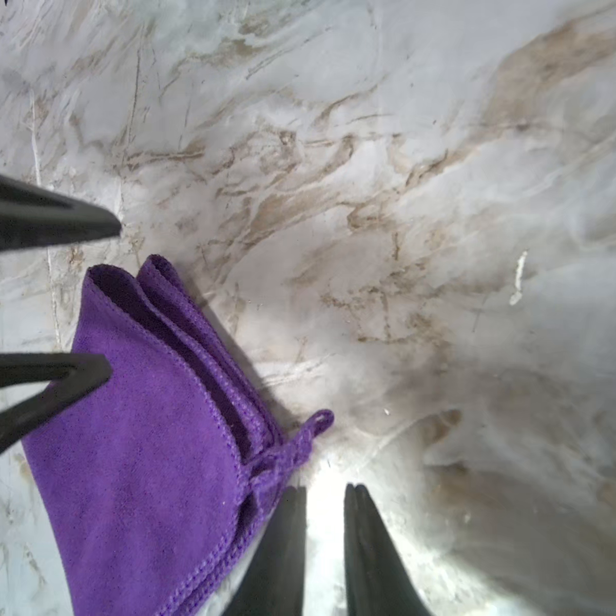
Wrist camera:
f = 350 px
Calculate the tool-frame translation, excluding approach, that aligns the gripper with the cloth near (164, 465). left: 3.2 inches, then down: 2.1 inches
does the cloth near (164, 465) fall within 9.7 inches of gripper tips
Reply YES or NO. YES
